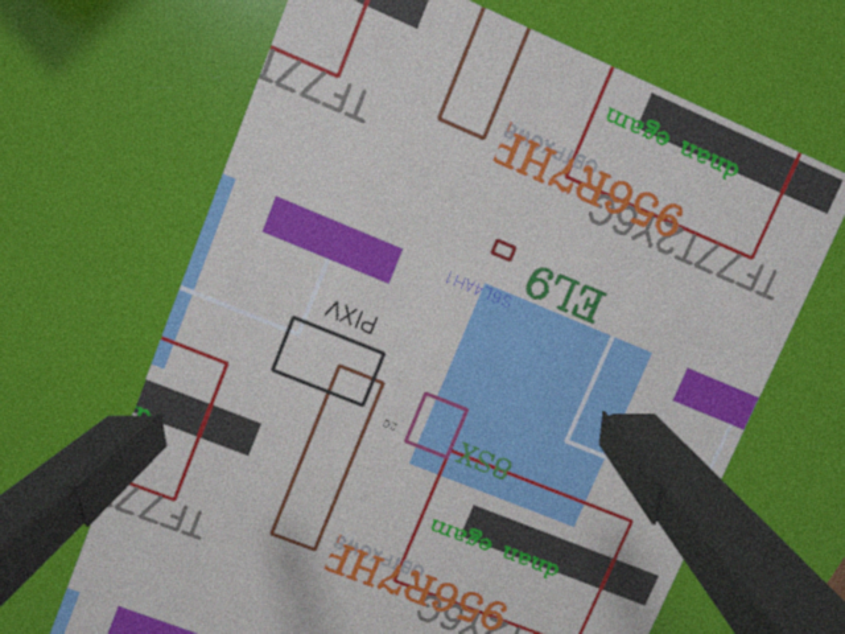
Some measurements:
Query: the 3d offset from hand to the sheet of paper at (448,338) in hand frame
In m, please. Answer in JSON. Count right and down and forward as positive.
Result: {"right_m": 0.019, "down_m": -0.002, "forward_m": 0.060}
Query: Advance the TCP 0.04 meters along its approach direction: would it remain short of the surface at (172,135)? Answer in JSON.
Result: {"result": true}
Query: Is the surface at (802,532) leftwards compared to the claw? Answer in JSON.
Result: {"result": false}
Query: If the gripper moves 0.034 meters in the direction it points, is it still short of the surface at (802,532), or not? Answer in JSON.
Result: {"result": true}
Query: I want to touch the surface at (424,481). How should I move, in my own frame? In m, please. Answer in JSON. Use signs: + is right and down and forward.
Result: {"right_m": 0.010, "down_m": 0.050, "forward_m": 0.049}
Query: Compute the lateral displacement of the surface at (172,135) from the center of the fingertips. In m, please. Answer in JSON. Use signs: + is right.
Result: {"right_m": -0.076}
